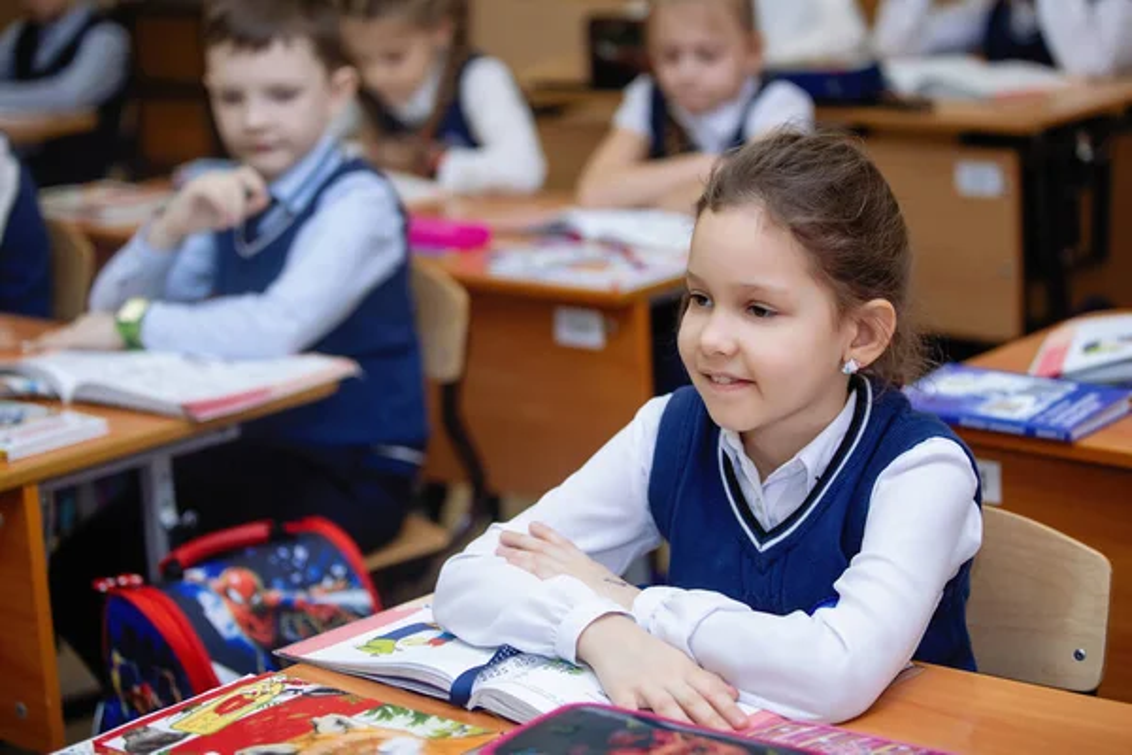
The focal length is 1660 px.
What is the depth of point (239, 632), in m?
2.102
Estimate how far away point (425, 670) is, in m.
1.451
